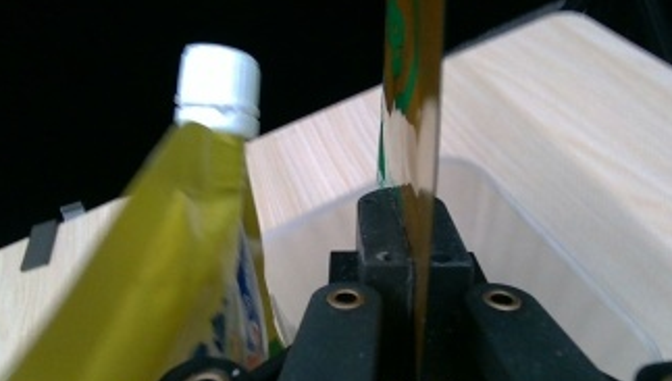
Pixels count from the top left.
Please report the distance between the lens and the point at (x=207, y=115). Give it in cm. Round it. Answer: ~11cm.
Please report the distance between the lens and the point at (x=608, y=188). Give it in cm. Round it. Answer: ~29cm.
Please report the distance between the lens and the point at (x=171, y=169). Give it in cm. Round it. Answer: ~9cm.
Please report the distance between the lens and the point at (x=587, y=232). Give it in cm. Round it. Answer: ~28cm.
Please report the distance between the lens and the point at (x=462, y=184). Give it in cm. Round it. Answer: ~22cm.
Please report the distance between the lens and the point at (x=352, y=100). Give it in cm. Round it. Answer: ~41cm.
